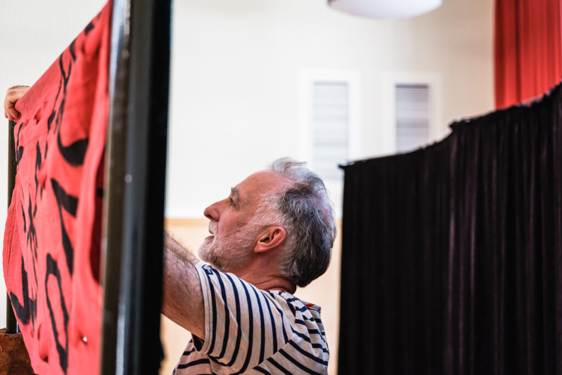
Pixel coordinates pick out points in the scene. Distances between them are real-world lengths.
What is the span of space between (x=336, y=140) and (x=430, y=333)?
6.67 feet

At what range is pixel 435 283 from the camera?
111 inches

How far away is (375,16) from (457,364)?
204 centimetres

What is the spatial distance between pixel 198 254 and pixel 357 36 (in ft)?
11.1

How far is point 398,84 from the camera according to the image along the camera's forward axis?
4.60m

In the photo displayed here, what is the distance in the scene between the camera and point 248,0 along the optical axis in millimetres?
4512

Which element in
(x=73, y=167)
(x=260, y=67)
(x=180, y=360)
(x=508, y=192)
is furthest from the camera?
(x=260, y=67)

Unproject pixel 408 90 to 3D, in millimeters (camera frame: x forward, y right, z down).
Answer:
(4605, 1060, -803)

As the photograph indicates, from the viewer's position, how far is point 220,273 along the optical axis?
107cm

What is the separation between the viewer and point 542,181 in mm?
2062

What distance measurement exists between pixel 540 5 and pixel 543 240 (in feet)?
8.21

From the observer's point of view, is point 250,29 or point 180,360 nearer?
point 180,360

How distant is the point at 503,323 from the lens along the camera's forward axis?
2230 millimetres

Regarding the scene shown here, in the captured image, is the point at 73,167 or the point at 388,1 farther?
the point at 388,1

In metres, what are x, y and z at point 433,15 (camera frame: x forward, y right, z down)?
(4.61, 1.27, -1.43)

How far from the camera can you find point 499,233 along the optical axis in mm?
2275

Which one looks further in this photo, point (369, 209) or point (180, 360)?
point (369, 209)

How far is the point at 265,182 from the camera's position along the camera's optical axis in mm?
1554

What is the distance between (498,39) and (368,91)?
1.11 meters

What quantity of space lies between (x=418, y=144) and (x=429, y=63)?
684 millimetres

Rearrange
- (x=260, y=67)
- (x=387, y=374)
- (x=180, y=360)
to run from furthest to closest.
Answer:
(x=260, y=67) > (x=387, y=374) > (x=180, y=360)

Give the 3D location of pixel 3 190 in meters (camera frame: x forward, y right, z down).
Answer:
(1.20, -0.60, 0.01)

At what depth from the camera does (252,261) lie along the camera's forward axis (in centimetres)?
149
